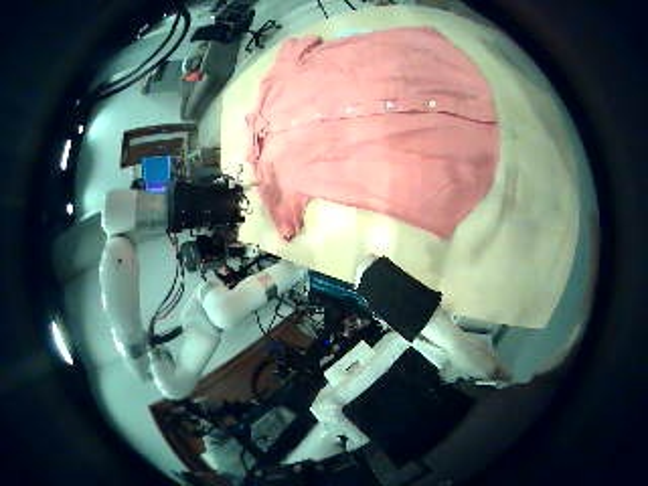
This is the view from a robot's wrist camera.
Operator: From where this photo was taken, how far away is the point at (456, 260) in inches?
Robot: 8.2 in
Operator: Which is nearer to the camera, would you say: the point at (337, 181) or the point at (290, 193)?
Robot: the point at (337, 181)
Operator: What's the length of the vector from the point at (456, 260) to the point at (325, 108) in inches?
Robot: 15.8 in
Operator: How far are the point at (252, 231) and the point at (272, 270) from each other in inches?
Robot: 8.5 in
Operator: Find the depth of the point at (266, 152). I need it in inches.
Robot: 16.1 in
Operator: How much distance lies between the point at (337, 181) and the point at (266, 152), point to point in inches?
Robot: 10.3 in
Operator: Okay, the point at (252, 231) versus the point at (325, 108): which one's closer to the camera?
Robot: the point at (325, 108)
